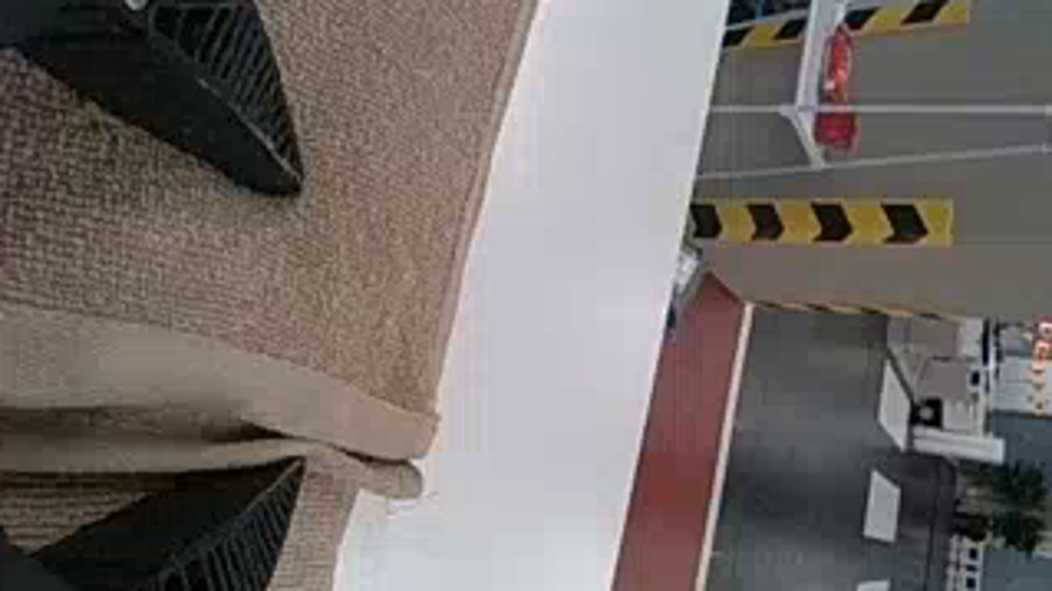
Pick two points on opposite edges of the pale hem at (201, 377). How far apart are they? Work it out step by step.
Real size ≈ 1.9 cm
Endpoints: (195, 419), (208, 338)
Apparent size = √((208 - 195)² + (419 - 338)²) = 82 px
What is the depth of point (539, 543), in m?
0.31
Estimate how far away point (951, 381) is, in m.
7.61
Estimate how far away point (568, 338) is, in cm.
32.0
